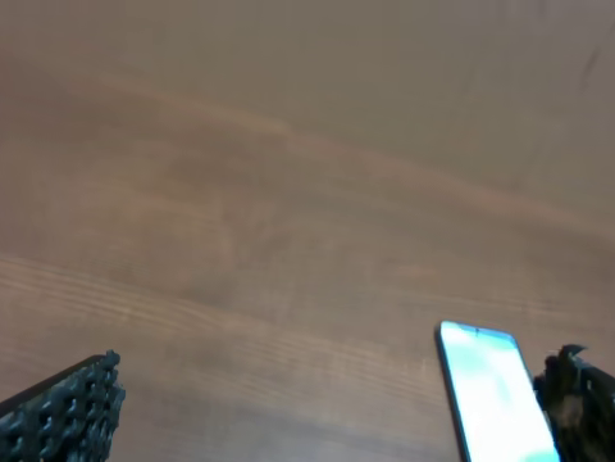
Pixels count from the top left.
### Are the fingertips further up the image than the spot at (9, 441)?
yes

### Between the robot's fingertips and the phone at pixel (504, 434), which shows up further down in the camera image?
the phone at pixel (504, 434)

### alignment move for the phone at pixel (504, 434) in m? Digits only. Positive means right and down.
+0.134, +0.189

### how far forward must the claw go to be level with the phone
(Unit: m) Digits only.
0.132

